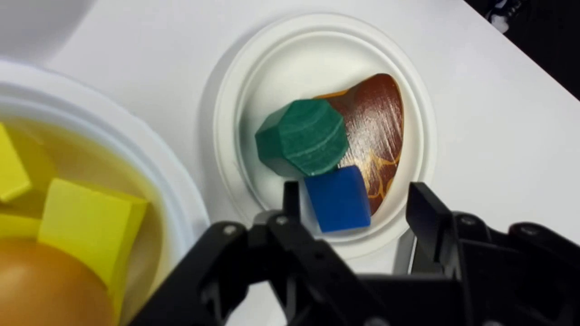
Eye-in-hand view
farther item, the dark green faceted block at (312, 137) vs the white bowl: dark green faceted block
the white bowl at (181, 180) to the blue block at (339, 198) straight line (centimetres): 9.8
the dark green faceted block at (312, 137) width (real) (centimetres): 5.2
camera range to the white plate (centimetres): 20.6
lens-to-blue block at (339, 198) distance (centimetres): 19.3
